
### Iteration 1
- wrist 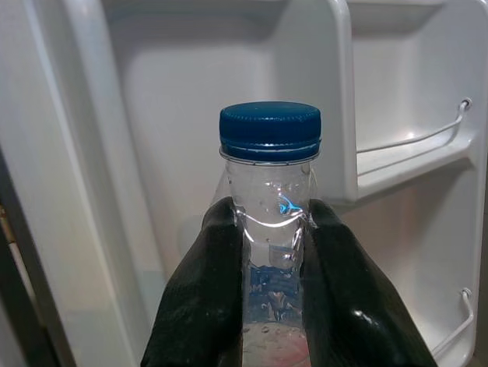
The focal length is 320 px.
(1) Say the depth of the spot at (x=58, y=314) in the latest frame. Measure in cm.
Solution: 17 centimeters
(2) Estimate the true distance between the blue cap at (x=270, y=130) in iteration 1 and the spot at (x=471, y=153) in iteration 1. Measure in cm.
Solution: 29 centimeters

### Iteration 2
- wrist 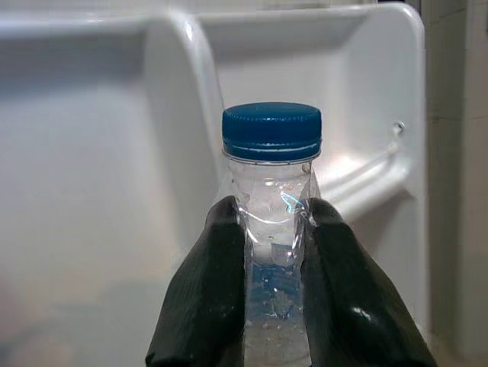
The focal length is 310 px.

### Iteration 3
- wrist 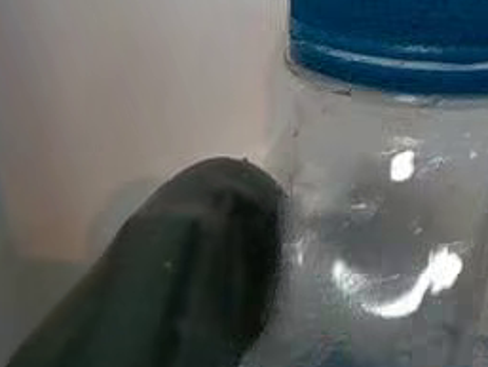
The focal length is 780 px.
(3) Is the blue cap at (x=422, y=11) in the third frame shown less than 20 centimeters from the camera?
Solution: yes
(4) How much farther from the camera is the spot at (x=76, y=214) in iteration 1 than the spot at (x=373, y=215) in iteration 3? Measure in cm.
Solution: 7 centimeters
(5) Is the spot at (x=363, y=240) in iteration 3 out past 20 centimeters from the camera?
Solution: no
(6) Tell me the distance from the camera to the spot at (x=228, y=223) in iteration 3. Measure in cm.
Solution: 8 centimeters
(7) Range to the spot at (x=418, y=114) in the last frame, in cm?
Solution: 9 centimeters
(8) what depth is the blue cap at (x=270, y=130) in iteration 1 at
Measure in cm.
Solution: 8 centimeters
